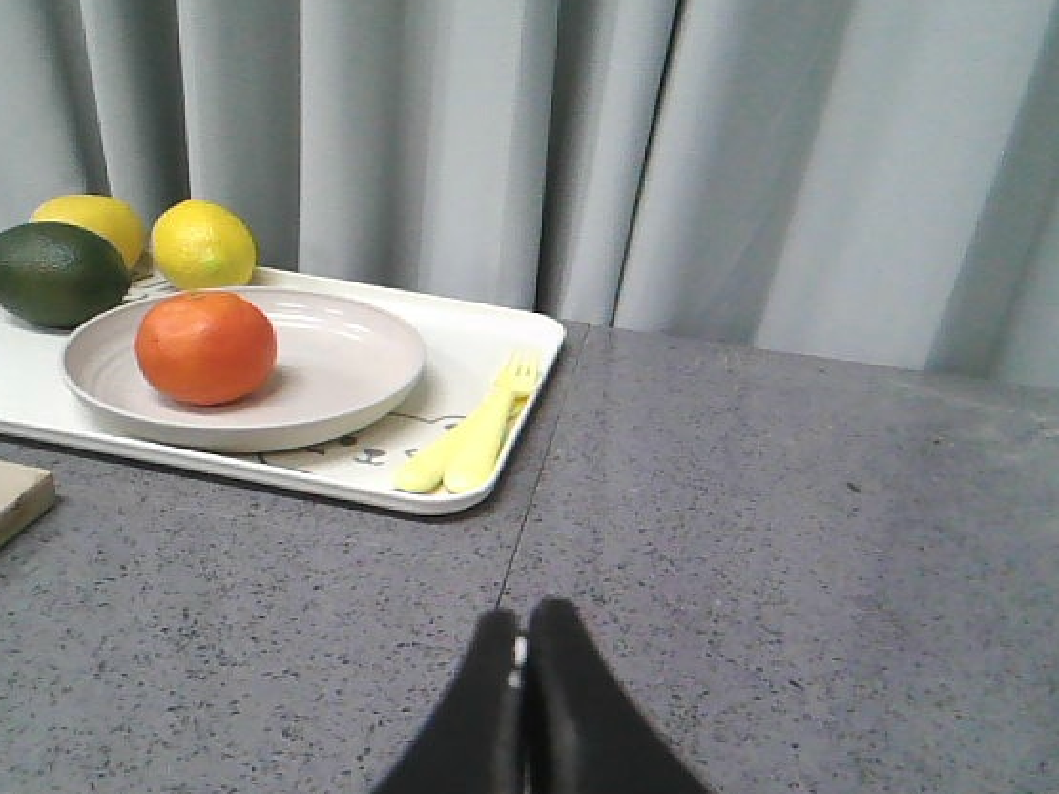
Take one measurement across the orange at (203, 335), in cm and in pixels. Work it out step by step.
Physical size ≈ 6.2 cm
Edges: (197, 292), (213, 403)
Size in pixels = √((213 − 197)² + (403 − 292)²) = 112 px
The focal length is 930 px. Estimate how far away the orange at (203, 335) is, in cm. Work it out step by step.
Depth = focal length × physical size / size in pixels = 930 × 6.2 / 112 = 51.5 cm
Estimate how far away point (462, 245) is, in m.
0.716
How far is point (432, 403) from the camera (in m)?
0.560
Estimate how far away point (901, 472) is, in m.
0.527
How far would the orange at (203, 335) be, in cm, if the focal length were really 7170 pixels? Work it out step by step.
Depth = focal length × physical size / size in pixels = 7170 × 6.2 / 112 = 396.9 cm
